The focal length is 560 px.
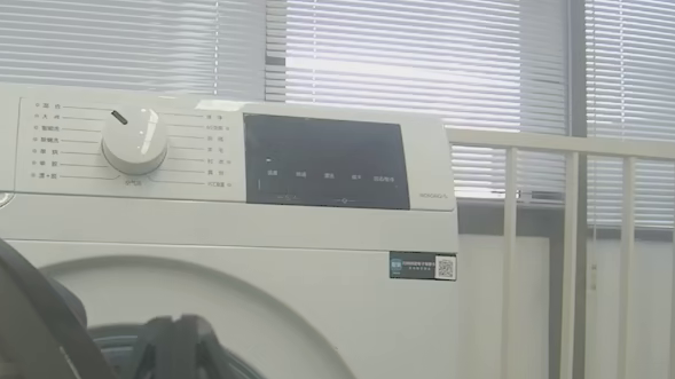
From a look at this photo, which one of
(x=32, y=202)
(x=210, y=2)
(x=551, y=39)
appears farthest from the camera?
(x=551, y=39)

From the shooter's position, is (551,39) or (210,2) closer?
(210,2)

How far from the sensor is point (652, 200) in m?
1.506

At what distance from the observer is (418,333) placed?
0.503 meters

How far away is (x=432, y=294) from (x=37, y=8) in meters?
1.027

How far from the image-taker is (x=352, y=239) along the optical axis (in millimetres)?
489

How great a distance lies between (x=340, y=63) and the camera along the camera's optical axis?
1.337 m

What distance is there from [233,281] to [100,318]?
10.9cm

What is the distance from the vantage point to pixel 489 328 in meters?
1.487

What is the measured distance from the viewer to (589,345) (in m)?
1.484

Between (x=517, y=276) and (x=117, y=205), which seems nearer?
(x=117, y=205)

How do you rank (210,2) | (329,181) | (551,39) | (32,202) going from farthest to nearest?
1. (551,39)
2. (210,2)
3. (329,181)
4. (32,202)

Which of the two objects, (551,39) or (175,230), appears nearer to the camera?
(175,230)

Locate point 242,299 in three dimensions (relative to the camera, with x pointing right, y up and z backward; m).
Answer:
(-0.076, -0.090, -0.458)

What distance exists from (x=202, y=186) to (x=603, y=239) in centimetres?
126.9

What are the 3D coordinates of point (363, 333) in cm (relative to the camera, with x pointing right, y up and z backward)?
(2.1, -11.9, -48.3)

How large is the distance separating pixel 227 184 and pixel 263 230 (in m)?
0.047

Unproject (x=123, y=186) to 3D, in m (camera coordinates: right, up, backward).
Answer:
(-0.162, 0.004, -0.416)

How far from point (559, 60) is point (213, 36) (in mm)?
832

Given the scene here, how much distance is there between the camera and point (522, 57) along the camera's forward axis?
4.914 ft

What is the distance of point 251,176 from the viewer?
0.461 meters

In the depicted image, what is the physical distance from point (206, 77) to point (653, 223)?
1079 mm

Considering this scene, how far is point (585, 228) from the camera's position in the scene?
1.473 m
